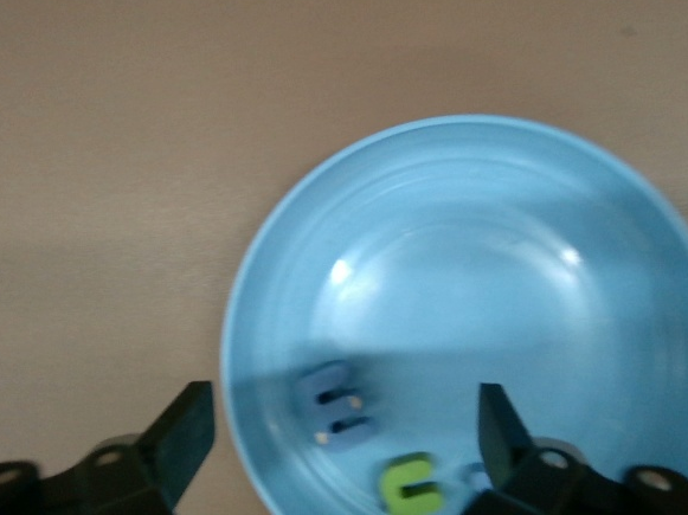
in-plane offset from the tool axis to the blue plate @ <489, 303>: Right by 6.1 cm, up by 2.9 cm
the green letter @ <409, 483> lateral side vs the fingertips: Right
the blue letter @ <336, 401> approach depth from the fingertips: 3.2 cm
